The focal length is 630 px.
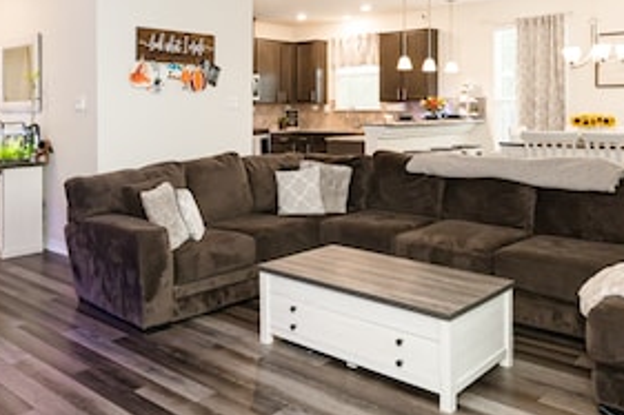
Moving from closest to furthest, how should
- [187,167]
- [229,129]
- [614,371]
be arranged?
[614,371], [187,167], [229,129]

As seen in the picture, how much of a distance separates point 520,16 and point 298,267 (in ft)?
19.2

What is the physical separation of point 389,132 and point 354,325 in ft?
13.3

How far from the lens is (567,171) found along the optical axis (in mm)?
4190

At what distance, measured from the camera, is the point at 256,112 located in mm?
10217

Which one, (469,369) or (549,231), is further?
(549,231)

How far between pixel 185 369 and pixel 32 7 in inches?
154

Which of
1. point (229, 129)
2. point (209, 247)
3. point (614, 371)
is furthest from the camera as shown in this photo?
point (229, 129)

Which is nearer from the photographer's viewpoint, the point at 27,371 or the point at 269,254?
the point at 27,371

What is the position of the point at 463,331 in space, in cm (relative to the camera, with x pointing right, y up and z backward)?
(65, -52, -300)

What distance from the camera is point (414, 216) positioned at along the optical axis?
484 centimetres

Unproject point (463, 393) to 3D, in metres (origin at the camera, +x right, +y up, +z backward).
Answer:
(0.66, -0.81, -3.10)

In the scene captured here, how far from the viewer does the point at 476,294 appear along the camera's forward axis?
10.2ft

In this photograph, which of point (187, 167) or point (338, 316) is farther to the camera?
point (187, 167)

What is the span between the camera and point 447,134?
7640mm

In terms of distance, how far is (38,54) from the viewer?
17.6 feet

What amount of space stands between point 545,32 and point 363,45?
9.09 ft

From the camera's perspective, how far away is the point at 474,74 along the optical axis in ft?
28.0

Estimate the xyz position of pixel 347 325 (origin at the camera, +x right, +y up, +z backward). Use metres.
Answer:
(0.16, -0.55, -3.25)

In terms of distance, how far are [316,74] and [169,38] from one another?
5.04 metres

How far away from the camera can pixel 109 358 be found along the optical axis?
3374 mm

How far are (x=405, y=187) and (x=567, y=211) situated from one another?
1.17m

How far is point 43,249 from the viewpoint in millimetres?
5638
